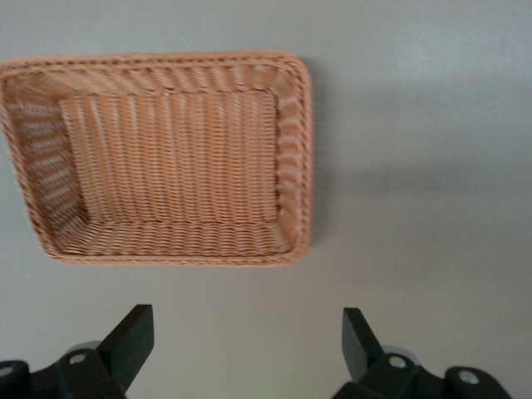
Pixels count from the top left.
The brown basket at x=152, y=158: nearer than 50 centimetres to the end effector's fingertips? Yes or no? yes
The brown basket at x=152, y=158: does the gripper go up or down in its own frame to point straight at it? up
